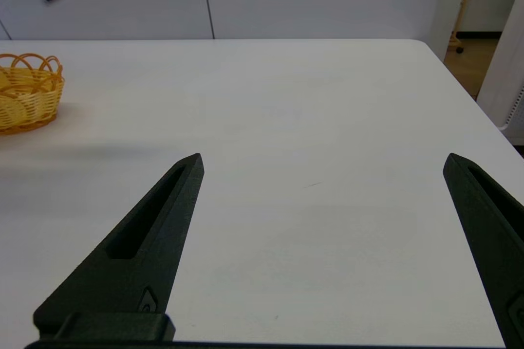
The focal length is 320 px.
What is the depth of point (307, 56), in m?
0.564
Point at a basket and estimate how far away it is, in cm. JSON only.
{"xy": [14, 92], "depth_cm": 36.4}
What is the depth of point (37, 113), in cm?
39.6
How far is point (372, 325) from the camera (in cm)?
23.8
